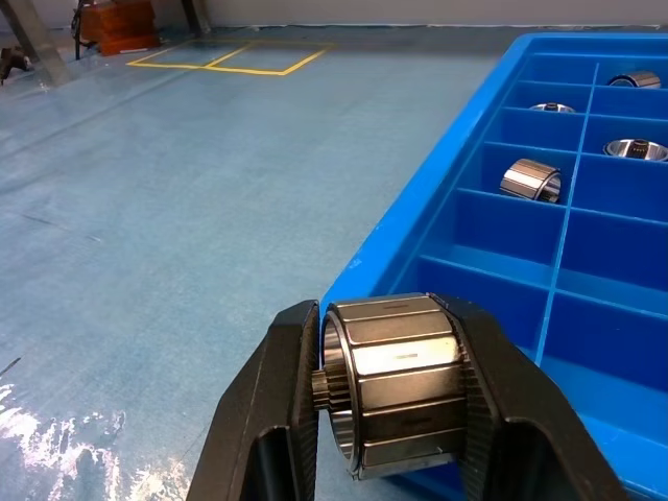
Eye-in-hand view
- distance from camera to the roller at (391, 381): 0.072 m
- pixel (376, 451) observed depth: 0.072 m
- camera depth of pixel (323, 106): 0.428 m
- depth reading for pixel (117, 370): 0.191 m
